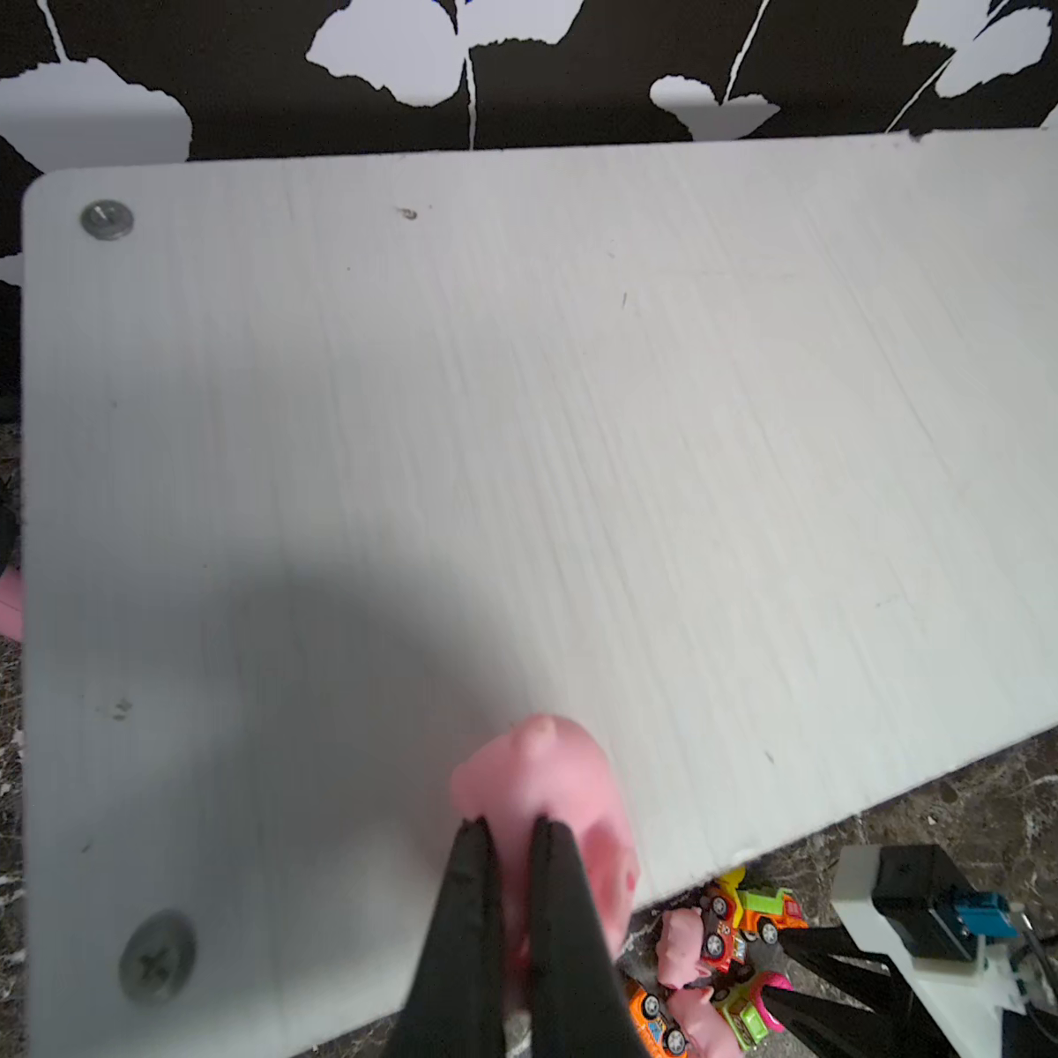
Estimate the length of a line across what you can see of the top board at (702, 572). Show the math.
True span ~ 20.9 cm
Opposite edges: (685, 144), (714, 872)
Span in the image = sqrt((714 - 685)**2 + (872 - 144)**2) = 729 px
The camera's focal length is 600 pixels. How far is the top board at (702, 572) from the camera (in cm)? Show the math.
Depth = focal length * true span / span in the image = 600 * 20.9 / 729 = 17.2 cm
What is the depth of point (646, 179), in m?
0.20
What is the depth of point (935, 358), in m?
0.19
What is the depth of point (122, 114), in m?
0.34
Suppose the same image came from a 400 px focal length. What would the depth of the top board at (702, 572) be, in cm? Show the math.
Depth = focal length * true span / span in the image = 400 * 20.9 / 729 = 11.5 cm
